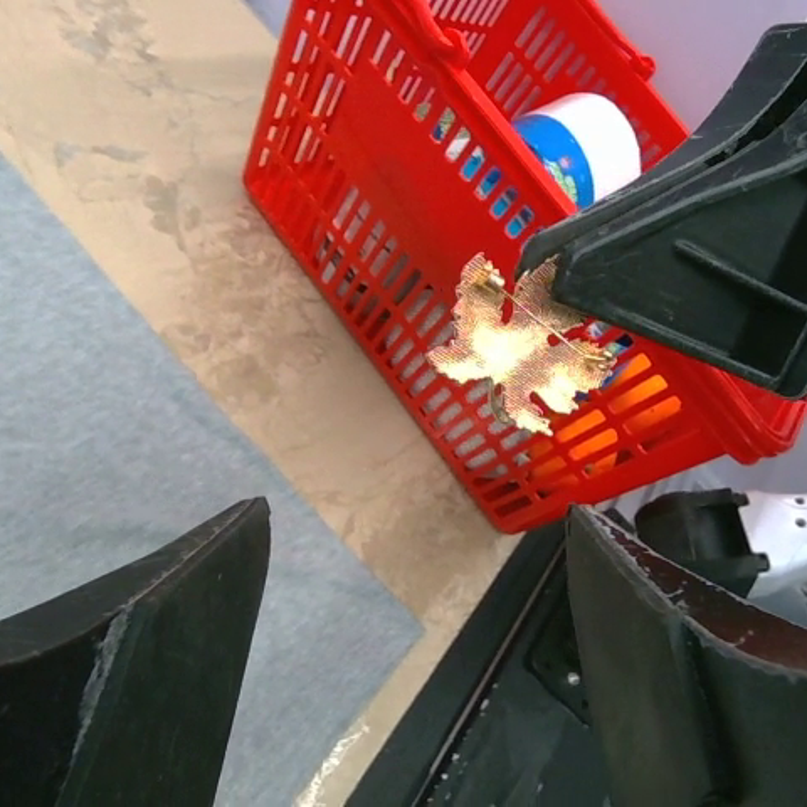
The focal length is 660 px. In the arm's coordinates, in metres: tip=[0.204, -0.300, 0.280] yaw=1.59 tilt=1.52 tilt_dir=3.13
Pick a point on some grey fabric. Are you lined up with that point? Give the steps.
Grey fabric: pixel (64, 446)
Where the gripper would land if it went straight down: (146, 741)
Offset right in the image ~ -0.085 m
Offset up in the image ~ 0.144 m
Image right, in the arm's axes = (cos(yaw), sin(yaw)) = (cos(1.59), sin(1.59)) = (-0.019, 1.000)
Image up, in the arm's axes = (-sin(yaw), cos(yaw)) = (-1.000, -0.019)
Move = offset right * image right + offset up * image up = -0.085 * (-0.019, 1.000) + 0.144 * (-1.000, -0.019) = (-0.142, -0.088) m
New position = tip + move = (0.204, -0.300) + (-0.142, -0.088) = (0.062, -0.388) m
Distance to move = sqrt((-0.142)**2 + (-0.088)**2) = 0.167 m
Lined up (within 0.02 m)? 0.167 >= 0.02, so no
